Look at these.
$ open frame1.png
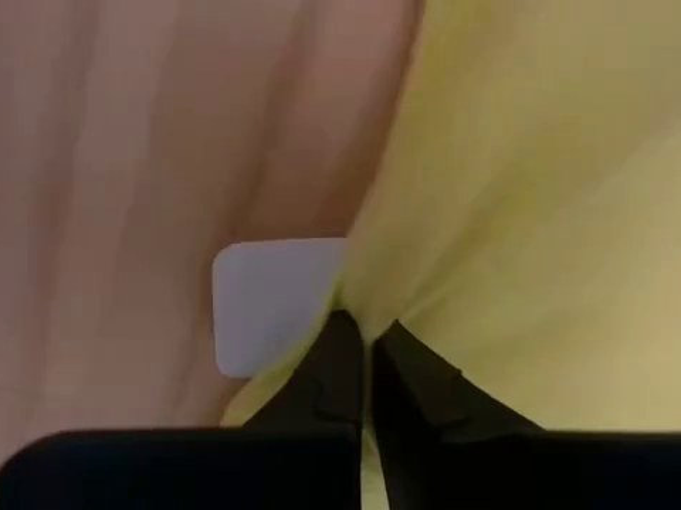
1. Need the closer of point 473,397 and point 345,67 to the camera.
point 473,397
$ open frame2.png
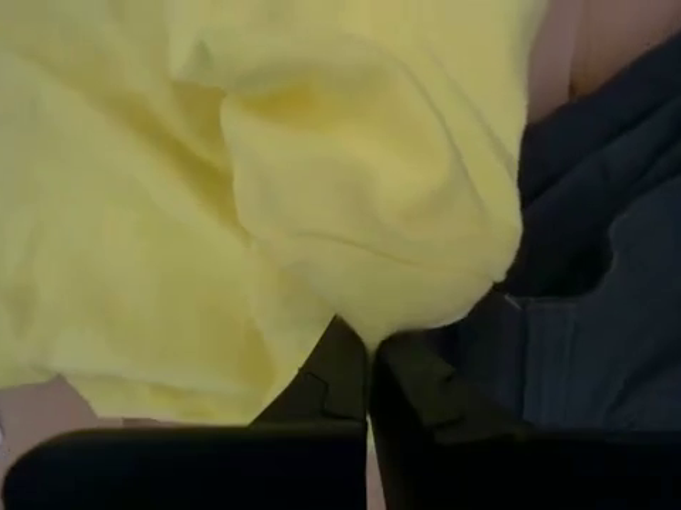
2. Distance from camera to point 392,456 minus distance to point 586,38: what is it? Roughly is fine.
-119 mm
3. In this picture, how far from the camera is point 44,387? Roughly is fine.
172 mm
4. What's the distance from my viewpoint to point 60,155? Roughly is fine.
156 mm
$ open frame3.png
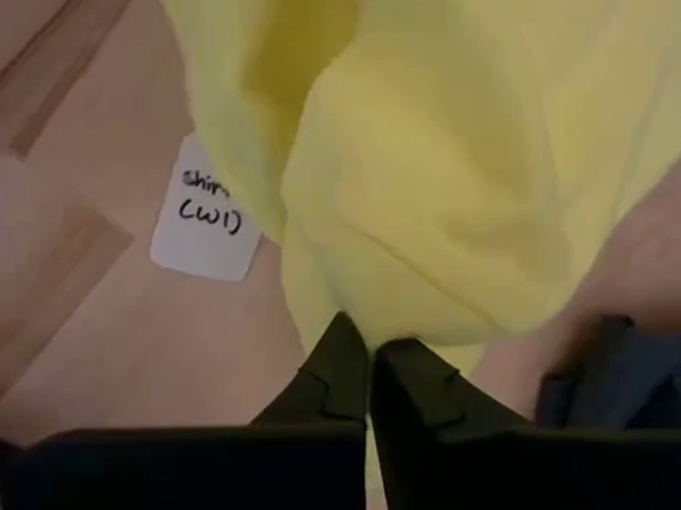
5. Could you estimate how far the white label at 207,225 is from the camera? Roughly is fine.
162 mm
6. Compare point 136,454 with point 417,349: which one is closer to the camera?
point 136,454
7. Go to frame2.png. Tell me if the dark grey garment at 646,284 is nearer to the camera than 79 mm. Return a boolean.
false
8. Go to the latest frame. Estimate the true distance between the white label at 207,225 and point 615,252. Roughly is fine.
175 mm
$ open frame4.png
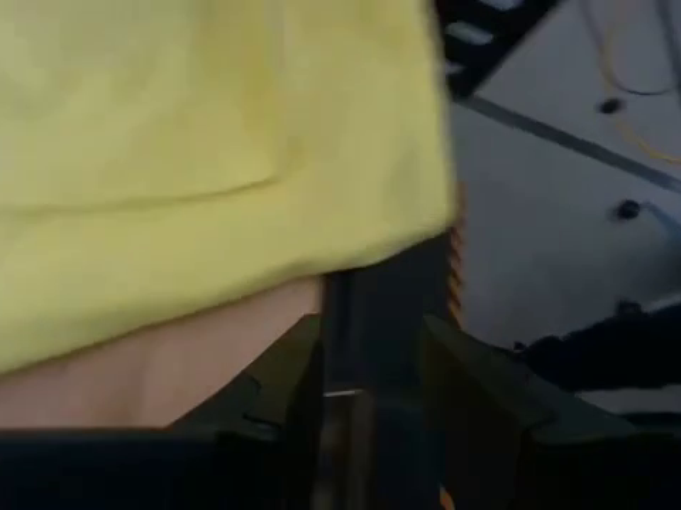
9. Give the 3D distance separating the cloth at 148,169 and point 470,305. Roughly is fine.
1104 mm
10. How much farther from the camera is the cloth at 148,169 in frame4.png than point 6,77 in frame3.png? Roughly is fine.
46 mm
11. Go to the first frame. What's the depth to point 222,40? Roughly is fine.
87 mm
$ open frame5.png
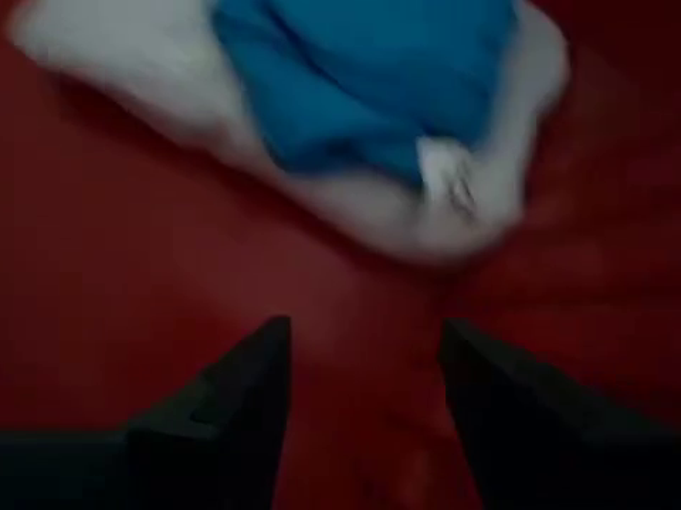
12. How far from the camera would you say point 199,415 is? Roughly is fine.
61 mm
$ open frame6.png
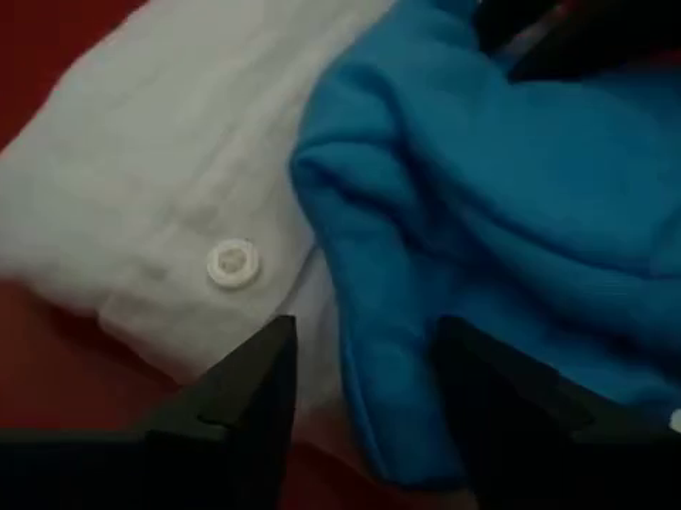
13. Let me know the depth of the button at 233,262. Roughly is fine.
117 mm
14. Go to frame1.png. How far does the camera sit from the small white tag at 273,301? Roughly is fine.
103 mm
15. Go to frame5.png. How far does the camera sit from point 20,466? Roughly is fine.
35 mm
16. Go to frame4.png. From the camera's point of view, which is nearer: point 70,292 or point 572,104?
point 70,292
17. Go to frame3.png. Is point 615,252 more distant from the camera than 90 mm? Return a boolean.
true
